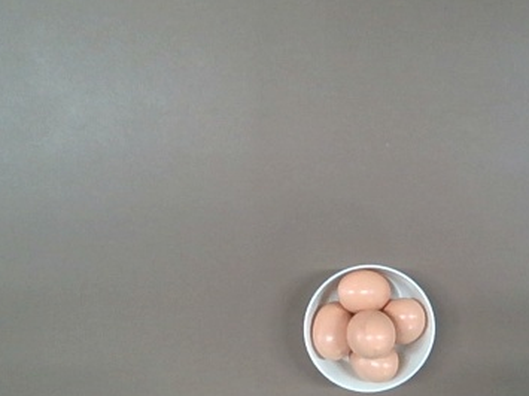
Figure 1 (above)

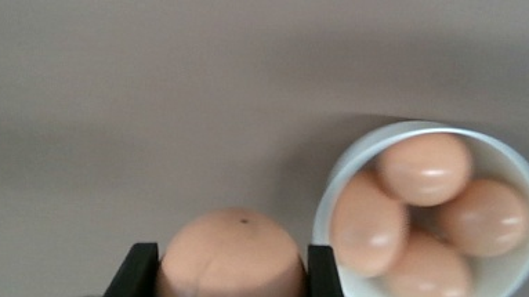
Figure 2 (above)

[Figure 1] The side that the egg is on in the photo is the right.
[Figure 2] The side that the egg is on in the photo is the right.
